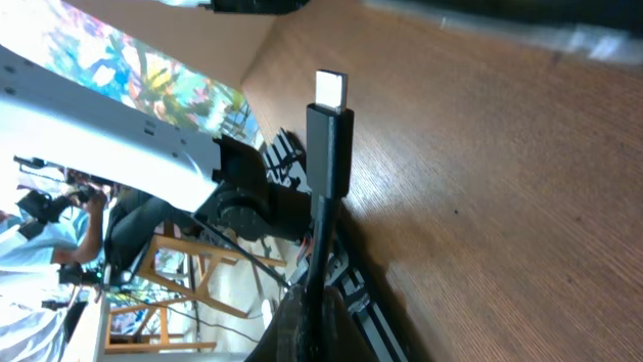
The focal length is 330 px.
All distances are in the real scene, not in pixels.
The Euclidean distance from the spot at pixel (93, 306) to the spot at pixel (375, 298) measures 1.613 m.
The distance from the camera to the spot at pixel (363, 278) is 0.331 m.
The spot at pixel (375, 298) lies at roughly 0.318 m from the camera.
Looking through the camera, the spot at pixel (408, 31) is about 0.415 m away.
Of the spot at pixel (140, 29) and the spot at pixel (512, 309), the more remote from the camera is the spot at pixel (140, 29).
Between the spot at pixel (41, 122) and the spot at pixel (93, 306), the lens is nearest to the spot at pixel (41, 122).
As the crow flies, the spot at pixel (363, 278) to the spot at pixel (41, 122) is 0.296 m.
